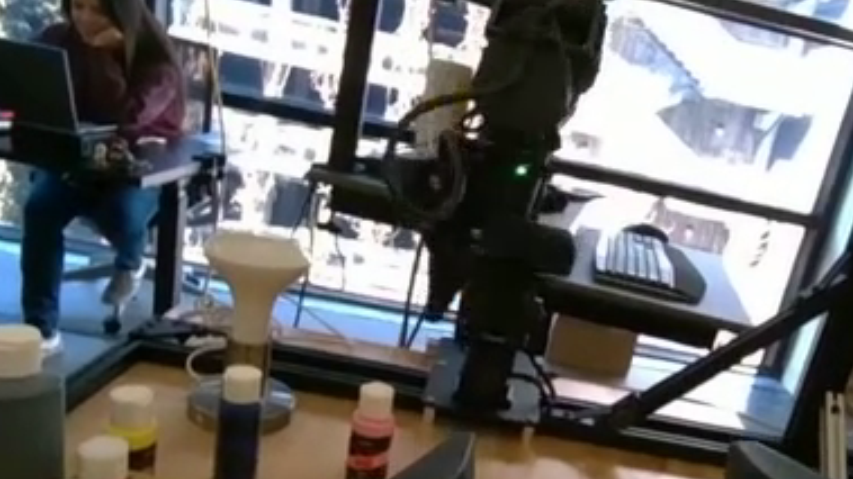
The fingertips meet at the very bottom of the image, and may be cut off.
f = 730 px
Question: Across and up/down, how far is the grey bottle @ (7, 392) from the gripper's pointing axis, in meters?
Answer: The gripper should go 0.296 meters to the left and 0.103 meters down.

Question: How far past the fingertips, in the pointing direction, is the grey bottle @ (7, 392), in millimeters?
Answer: 263 millimeters from the fingertips.

